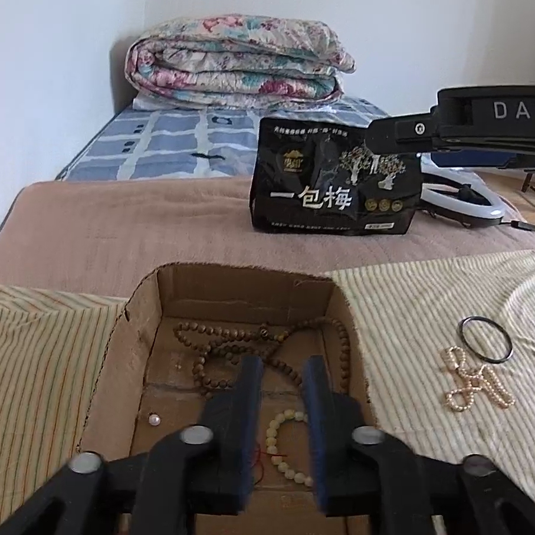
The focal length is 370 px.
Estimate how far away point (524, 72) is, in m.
1.54
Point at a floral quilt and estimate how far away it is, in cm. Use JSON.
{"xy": [238, 62], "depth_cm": 101.2}
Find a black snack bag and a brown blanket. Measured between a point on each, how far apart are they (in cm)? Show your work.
Black snack bag: at (316, 176), depth ≈ 46.4 cm
Brown blanket: at (71, 238), depth ≈ 42.8 cm
Difference in the image plane ≈ 33.6 cm
Depth difference = 46.4 - 42.8 = 3.6 cm
Straight-line distance = √(difference in the image plane² + depth difference²) = √(33.6² + 3.6²) = 33.8 cm
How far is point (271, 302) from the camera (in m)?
0.33
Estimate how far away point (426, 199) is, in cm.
57.5
